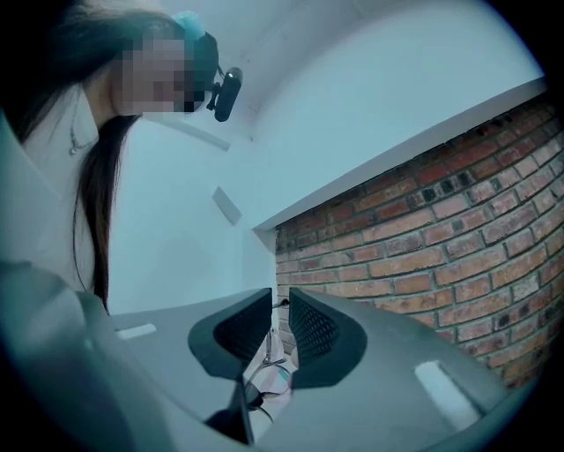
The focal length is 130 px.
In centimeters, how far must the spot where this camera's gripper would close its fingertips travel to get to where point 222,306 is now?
4.8

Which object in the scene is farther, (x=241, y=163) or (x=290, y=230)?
(x=241, y=163)

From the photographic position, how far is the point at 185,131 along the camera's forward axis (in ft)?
2.35

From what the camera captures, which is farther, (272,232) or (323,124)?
(272,232)

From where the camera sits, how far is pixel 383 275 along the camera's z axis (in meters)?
0.34

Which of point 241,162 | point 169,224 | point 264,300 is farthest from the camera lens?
point 241,162

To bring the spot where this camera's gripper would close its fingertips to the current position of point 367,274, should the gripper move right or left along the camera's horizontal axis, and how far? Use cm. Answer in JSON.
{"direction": "right", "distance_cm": 29.0}

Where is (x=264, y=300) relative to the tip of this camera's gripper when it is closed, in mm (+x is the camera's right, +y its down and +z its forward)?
(-7, 5, -14)

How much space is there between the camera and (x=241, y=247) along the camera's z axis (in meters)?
0.66

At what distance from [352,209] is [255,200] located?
20.60 inches

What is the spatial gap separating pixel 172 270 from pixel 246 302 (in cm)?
65.2

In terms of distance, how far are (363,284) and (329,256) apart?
17.0 cm

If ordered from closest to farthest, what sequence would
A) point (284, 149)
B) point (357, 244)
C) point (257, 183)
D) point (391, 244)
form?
1. point (391, 244)
2. point (357, 244)
3. point (284, 149)
4. point (257, 183)

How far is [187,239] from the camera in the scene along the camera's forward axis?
57.9 centimetres

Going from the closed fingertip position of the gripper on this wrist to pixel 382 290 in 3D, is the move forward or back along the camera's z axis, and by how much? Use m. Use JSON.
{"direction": "forward", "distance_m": 0.224}

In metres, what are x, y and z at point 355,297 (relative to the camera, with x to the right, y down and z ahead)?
(0.249, 0.254, 0.386)

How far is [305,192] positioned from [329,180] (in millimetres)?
100

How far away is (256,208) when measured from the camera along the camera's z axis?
28.50 inches

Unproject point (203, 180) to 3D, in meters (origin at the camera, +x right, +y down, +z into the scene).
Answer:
(-0.491, -0.266, 0.731)

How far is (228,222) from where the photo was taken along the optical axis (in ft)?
2.50

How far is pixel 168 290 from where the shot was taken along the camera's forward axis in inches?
17.69

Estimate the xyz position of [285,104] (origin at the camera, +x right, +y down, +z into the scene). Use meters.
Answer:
(0.027, -0.934, 0.839)

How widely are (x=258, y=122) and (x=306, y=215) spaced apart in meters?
1.25

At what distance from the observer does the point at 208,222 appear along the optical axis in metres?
0.68

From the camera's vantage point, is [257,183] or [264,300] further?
[257,183]

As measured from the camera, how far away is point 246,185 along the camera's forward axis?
83.3 centimetres

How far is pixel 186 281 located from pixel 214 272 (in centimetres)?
14.5
